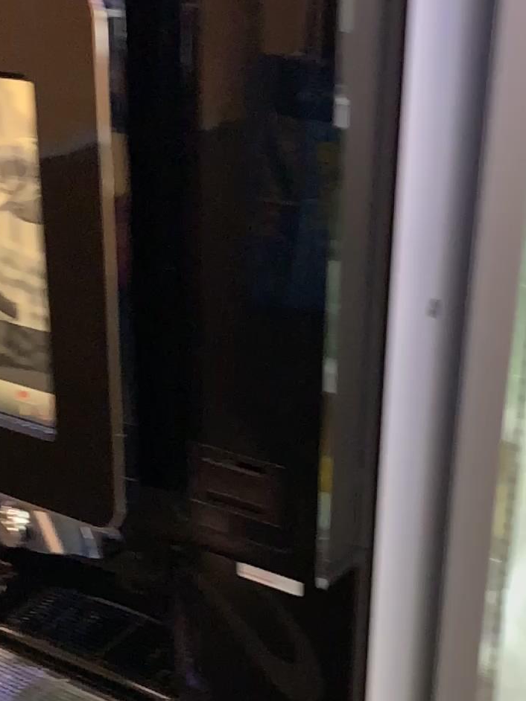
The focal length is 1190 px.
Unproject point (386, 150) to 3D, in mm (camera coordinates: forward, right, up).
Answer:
(865, 87, 142)

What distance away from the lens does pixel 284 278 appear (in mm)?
854

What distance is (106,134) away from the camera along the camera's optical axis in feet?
2.86

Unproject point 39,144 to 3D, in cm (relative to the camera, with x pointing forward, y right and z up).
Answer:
(87, -16, 15)

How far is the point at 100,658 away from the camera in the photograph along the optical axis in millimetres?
1131

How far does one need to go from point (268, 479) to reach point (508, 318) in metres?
0.24

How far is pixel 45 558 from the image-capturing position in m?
1.12

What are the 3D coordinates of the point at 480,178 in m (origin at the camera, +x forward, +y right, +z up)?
(0.90, 0.16, 0.13)

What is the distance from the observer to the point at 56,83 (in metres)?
0.85

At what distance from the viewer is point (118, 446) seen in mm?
958

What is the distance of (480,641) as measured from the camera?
1.05m

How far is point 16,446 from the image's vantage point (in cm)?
97

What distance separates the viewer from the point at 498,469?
1032mm
